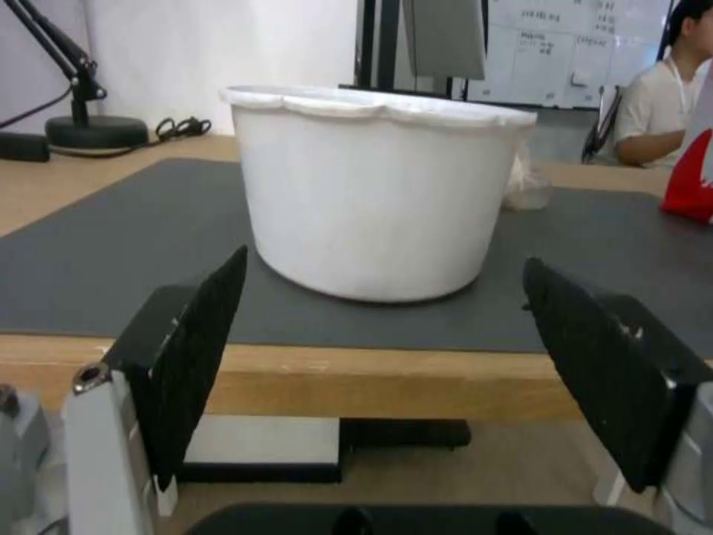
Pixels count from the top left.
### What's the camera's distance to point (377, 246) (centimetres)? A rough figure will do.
Estimated at 22 centimetres.

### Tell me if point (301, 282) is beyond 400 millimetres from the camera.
No.

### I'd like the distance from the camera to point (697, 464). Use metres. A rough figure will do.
Looks like 0.07 metres.

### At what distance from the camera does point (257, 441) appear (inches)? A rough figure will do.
Estimated at 42 inches.

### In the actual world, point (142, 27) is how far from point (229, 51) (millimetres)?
About 173 millimetres, straight-line.

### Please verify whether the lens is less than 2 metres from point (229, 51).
Yes.

